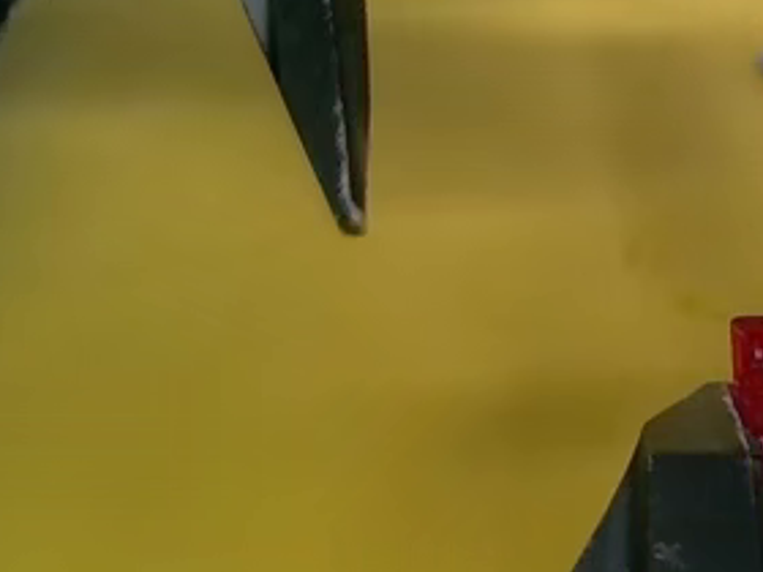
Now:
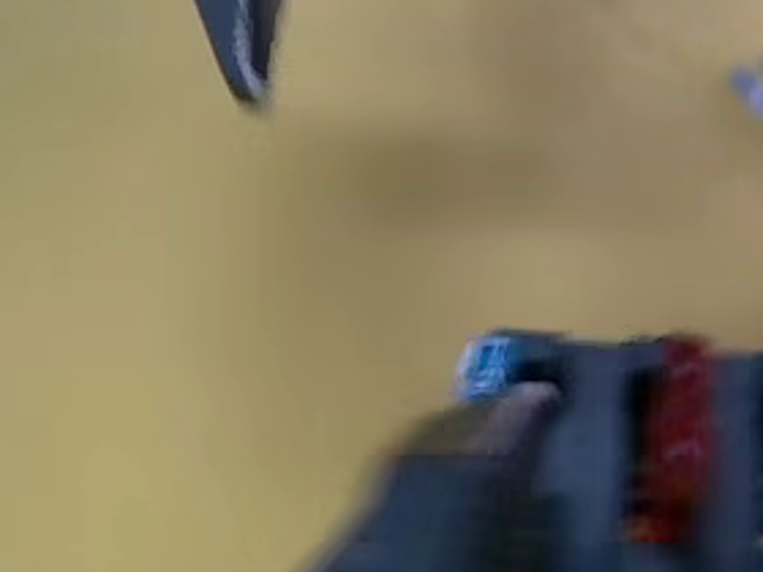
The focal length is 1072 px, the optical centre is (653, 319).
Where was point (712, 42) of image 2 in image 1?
[749, 296]
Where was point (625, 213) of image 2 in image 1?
hidden
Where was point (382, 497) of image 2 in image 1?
on the gripper
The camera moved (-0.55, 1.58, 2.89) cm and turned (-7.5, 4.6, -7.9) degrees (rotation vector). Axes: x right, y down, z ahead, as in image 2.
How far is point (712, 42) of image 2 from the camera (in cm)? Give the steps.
Match in image 1: (749, 296)
Lens distortion: small
Without the rotation = (749, 296) rotated by (7.5, -4.6, 7.9) degrees = (675, 163)
Parallax in y = 163 - 42 = 121 px
Pixels from centre = 163 - 319 = -156 px
Depth = (focal length * move down - pixels from centre * move ahead) / parallax = (1072 * 1.58 - (-156) * 2.89) / 121 = (1693.76 - (-450.84)) / 121 = 2144.6 / 121 = 17.7 cm
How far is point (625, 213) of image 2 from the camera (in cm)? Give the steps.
Match in image 1: hidden, so can't triangulate
Depth by eye ~ 15.3 cm
